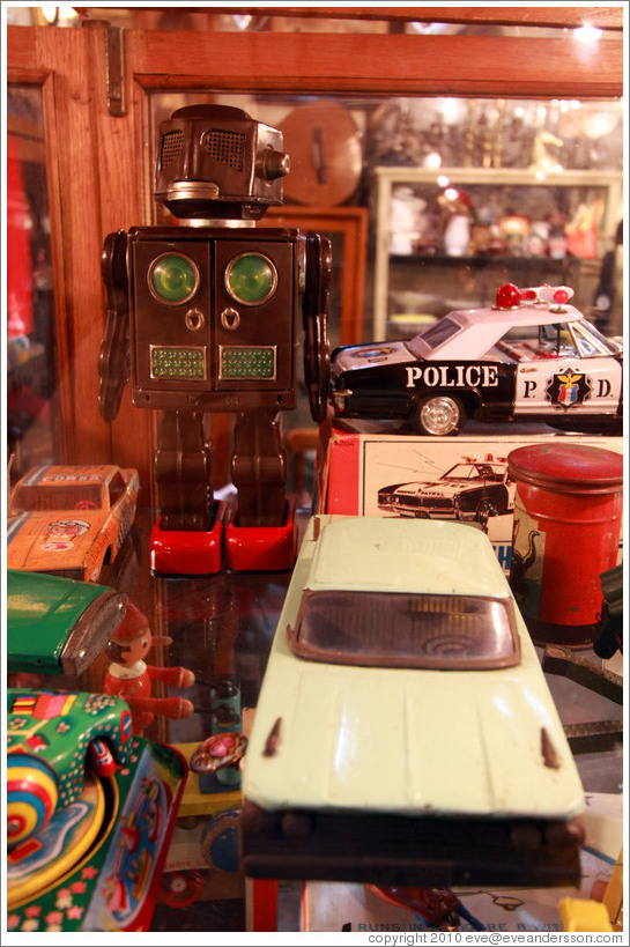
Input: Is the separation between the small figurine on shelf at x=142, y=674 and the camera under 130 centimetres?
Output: yep
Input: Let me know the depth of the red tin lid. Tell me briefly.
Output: 71.8 centimetres from the camera.
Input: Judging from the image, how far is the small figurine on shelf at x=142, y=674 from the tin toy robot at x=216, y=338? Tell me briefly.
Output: Just about 21.3 centimetres.
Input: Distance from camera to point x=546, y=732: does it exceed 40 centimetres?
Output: yep
